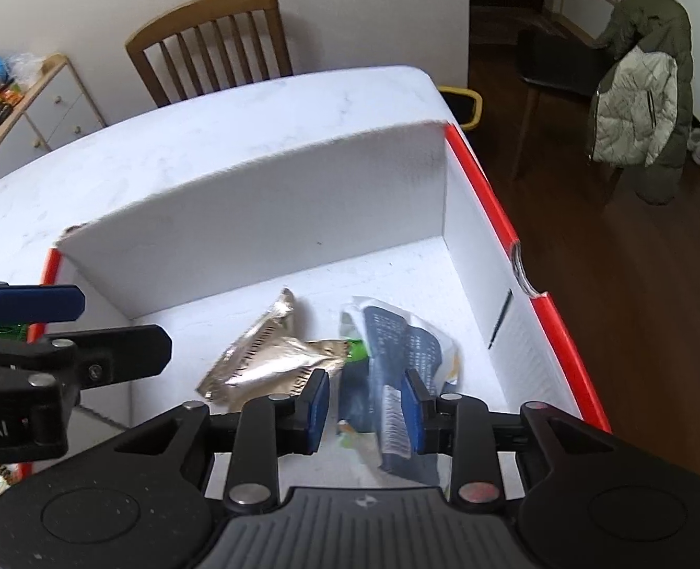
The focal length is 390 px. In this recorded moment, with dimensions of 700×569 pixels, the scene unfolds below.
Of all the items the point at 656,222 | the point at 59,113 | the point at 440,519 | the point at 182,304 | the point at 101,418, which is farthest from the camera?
the point at 656,222

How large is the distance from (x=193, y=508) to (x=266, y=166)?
0.650 ft

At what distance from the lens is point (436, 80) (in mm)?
1164

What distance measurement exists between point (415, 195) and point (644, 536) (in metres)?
0.240

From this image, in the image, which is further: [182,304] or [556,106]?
[556,106]

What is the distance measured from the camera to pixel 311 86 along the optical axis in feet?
1.465

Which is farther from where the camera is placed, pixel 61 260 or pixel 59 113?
pixel 59 113

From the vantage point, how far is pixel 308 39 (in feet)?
3.315

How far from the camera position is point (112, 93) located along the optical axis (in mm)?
1037

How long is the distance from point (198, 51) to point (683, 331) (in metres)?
1.712

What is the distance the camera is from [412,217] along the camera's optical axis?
27.3 cm

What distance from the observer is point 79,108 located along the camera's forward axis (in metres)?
0.975

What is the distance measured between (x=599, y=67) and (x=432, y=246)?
1.208m

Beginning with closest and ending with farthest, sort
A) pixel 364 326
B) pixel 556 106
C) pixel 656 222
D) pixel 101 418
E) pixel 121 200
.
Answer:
pixel 364 326 < pixel 101 418 < pixel 121 200 < pixel 656 222 < pixel 556 106

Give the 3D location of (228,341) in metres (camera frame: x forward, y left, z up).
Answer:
(0.277, 0.089, -0.042)

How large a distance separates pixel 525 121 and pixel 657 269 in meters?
0.680

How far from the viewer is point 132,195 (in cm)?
39.6

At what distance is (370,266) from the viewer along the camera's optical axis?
29.2 cm

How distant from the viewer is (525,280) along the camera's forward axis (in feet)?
0.535

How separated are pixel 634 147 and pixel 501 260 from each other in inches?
42.72

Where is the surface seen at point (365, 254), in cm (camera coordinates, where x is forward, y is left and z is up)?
(29.7, -1.2, 2.3)

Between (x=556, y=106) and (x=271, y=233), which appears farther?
(x=556, y=106)

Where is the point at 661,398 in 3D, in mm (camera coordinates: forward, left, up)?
(826, -894, -330)
